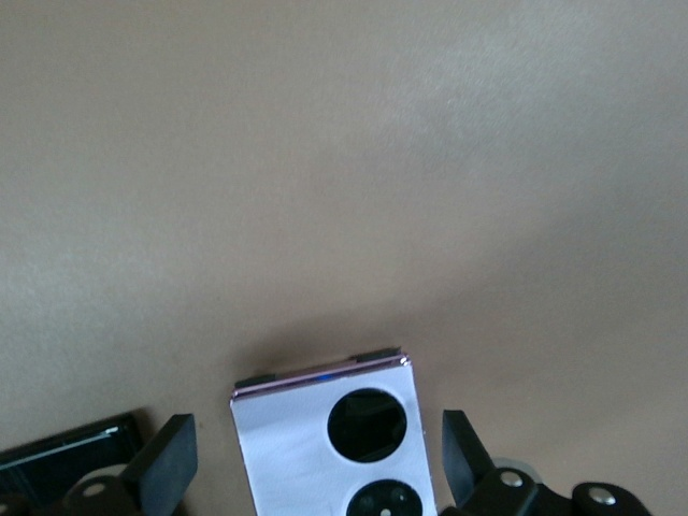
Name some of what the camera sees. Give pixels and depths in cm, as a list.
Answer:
- small lilac phone [335,443]: 16.7 cm

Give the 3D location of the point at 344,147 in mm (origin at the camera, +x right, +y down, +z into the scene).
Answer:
(-1, -46, 168)

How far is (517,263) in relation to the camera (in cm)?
17.9

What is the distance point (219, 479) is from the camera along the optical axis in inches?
7.08

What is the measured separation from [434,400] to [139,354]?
127 millimetres

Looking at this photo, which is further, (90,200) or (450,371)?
(450,371)

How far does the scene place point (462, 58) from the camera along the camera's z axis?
16.8 centimetres

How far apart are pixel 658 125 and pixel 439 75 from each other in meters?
0.099

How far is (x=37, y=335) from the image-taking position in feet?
0.541

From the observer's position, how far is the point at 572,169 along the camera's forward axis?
0.581 ft

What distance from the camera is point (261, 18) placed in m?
0.159

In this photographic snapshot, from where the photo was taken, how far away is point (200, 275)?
169 millimetres

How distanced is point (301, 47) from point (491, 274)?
0.397 ft

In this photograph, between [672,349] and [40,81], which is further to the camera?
[672,349]

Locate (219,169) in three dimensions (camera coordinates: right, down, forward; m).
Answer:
(-0.050, -0.037, 0.164)

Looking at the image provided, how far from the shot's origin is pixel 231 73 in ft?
0.526

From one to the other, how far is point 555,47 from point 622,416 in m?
0.167
